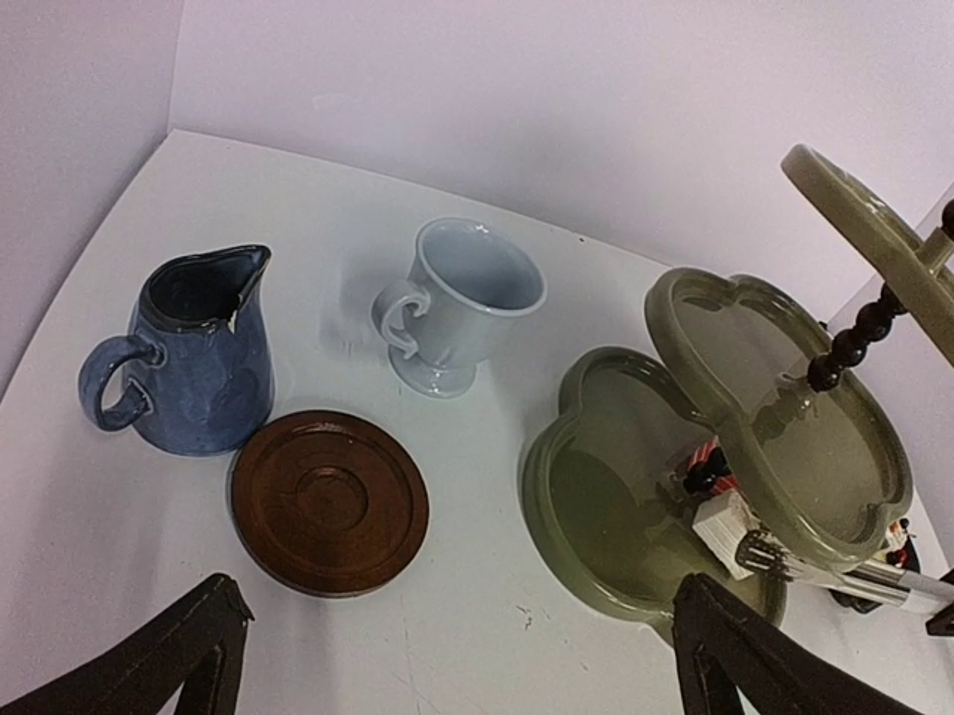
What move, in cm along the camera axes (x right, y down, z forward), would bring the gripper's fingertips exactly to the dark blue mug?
[-12.4, -4.8, 12.2]
